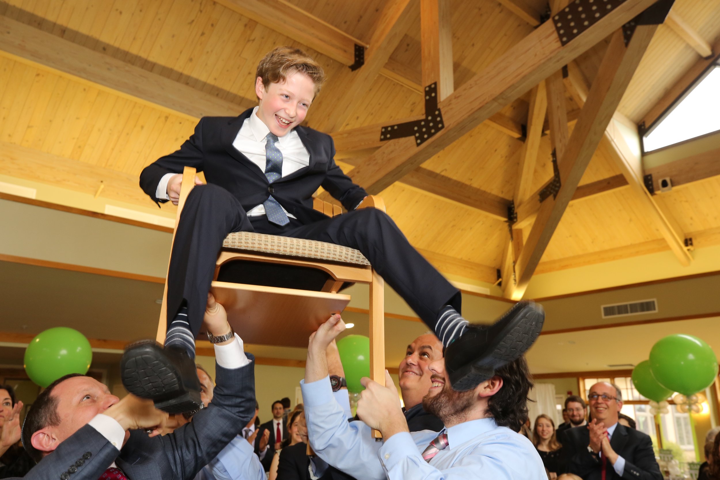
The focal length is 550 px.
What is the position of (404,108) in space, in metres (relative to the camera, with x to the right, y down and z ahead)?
(0.51, -1.51, 6.33)

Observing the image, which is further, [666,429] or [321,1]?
[666,429]

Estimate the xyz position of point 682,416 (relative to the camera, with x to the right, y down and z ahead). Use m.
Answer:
(5.70, 3.12, 9.77)

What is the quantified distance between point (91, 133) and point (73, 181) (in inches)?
22.6

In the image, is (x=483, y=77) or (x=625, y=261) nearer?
(x=483, y=77)

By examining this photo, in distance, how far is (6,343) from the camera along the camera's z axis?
21.6 feet

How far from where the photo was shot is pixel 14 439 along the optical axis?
203cm

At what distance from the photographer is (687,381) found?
3760mm

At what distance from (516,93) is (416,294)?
104 inches

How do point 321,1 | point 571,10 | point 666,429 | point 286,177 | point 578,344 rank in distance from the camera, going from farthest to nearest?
1. point 666,429
2. point 578,344
3. point 321,1
4. point 571,10
5. point 286,177

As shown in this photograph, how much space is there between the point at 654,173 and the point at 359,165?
14.7 ft

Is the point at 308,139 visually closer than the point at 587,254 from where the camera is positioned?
Yes

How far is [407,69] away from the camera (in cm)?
581

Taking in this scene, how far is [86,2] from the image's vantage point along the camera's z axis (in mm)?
4402

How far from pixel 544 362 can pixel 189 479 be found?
29.8ft

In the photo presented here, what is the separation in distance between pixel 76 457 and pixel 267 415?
8372 mm

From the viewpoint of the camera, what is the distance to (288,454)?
2436 millimetres

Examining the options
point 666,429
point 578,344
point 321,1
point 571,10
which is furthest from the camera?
point 666,429

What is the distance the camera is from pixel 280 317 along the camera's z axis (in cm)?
157

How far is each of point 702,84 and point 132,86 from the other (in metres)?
6.60

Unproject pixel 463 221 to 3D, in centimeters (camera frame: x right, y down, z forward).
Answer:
(153, -27, 819)

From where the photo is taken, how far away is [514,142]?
24.9 feet

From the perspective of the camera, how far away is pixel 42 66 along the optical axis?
431 cm
